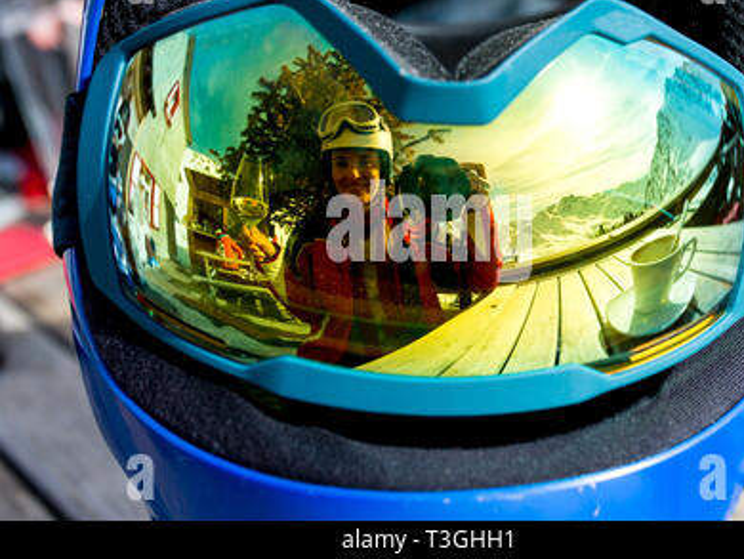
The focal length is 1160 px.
How long is the mirrored goggle lens at pixel (447, 224) in reality?
165 millimetres
Checking: how far is the mirrored goggle lens at pixel (447, 224) from my camera right now?
297 millimetres
